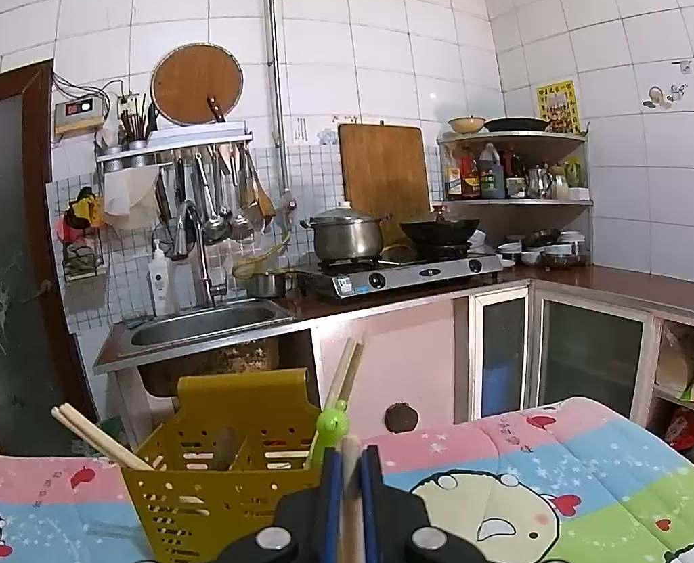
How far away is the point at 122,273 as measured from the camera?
56.74 inches

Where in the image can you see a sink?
(204, 326)

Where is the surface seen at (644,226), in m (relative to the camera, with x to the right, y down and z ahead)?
(1.338, -0.309, 1.536)

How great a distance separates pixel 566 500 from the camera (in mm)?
311

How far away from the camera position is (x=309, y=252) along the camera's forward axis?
172.3 centimetres

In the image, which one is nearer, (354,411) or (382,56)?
(354,411)

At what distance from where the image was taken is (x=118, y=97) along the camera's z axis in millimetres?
1347

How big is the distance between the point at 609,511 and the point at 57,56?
2049 mm

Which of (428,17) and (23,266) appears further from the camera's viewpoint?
(428,17)

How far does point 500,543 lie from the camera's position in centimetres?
27.7

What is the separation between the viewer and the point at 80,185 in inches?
52.53

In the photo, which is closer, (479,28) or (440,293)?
(440,293)

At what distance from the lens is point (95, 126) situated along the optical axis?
4.320 ft

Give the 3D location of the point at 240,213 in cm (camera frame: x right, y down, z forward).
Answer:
(-40.4, -26.7, 154.7)

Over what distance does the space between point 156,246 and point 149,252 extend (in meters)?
0.049

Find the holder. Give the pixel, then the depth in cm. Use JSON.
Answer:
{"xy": [211, 501], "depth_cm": 23.5}

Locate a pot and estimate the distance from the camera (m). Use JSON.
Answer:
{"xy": [347, 235], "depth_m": 1.399}

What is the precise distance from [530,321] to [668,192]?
2.940 feet

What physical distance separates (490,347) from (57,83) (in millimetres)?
2018

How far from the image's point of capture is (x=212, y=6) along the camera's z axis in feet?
4.804
